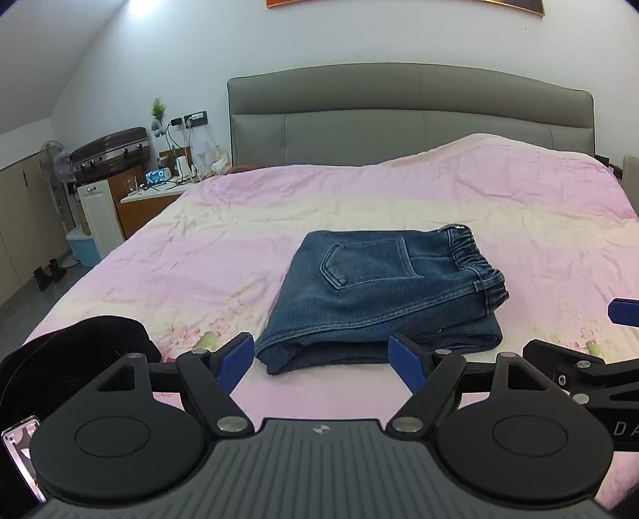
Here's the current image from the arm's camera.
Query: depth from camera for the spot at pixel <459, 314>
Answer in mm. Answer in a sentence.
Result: The spot at pixel <459, 314> sits 316 millimetres from the camera.
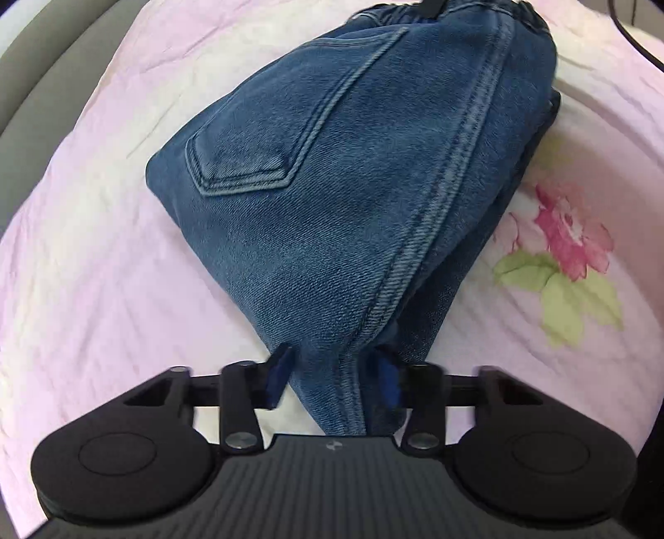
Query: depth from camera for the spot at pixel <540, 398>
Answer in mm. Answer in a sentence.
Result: The spot at pixel <540, 398> sits 66 millimetres from the camera.
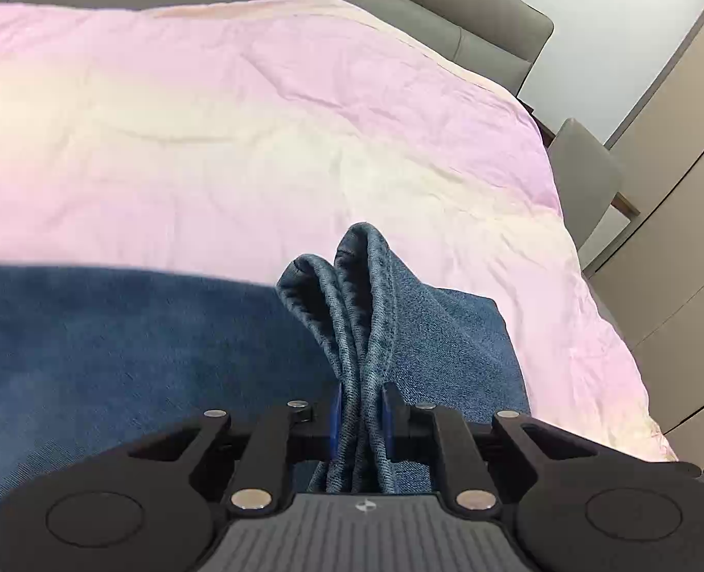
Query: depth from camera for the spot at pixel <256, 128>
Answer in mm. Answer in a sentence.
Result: The spot at pixel <256, 128> sits 417 millimetres from the camera.
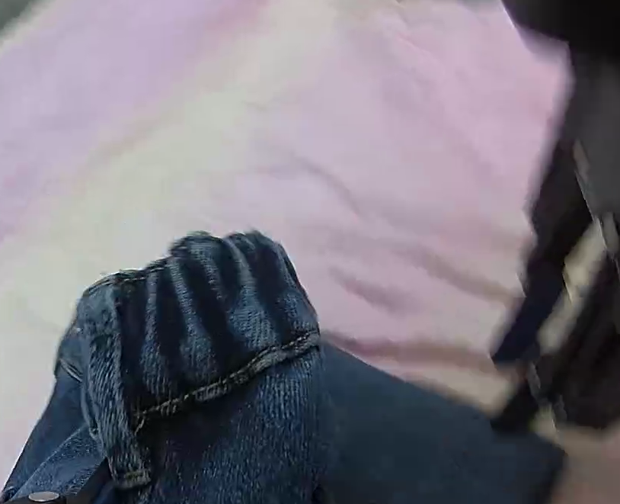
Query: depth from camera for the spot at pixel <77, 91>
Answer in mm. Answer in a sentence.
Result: The spot at pixel <77, 91> sits 634 millimetres from the camera.
